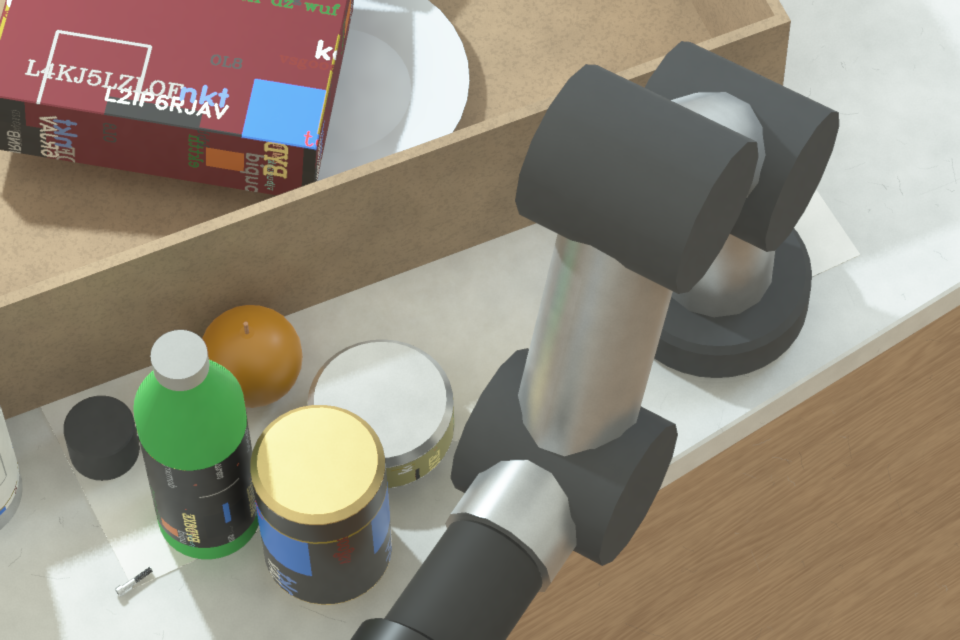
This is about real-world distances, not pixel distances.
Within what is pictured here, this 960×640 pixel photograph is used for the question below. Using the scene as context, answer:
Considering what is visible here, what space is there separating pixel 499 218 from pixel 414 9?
0.168m

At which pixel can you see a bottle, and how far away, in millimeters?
(196,449), 1712 millimeters

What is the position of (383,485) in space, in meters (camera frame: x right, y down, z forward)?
(-0.053, 0.091, 1.737)

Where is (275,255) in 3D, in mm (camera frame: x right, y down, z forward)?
(-119, -38, 1845)

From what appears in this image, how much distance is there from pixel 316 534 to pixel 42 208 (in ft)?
1.105

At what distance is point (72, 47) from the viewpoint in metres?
1.902

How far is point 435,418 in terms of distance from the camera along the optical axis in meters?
1.829

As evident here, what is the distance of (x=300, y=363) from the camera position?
6.083ft

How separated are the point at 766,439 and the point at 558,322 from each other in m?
1.033

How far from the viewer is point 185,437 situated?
5.600ft

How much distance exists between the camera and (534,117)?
1.837 meters

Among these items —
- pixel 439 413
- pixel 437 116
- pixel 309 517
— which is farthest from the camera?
pixel 437 116

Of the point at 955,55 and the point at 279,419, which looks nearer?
the point at 279,419

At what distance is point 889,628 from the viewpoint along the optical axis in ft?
8.440

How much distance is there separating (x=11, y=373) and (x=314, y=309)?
0.626 feet

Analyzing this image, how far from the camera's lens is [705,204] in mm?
1572

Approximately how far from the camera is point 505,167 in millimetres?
1869

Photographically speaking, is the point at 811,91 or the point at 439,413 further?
the point at 811,91
